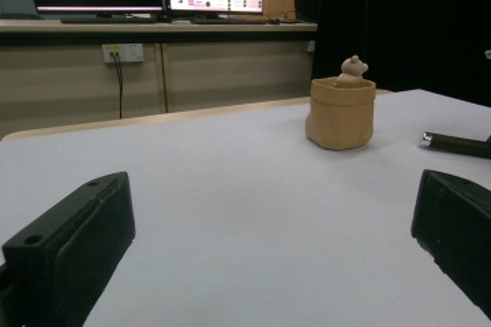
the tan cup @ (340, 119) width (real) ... 76 millimeters.
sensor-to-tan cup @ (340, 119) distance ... 347 millimeters.
